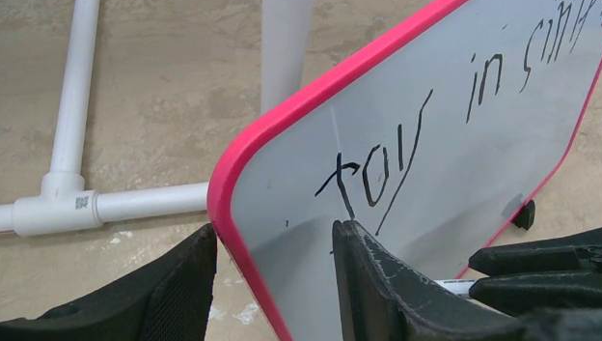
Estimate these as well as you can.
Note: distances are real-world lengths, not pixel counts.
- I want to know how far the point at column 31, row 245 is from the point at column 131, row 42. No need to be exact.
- about 247 mm
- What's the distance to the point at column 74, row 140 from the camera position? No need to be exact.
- about 395 mm
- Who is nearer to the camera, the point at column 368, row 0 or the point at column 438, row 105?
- the point at column 438, row 105
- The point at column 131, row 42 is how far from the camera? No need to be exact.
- about 479 mm
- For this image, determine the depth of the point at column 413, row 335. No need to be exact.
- about 63 mm
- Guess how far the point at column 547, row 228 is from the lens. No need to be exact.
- about 418 mm
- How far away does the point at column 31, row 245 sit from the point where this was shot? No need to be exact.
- about 368 mm
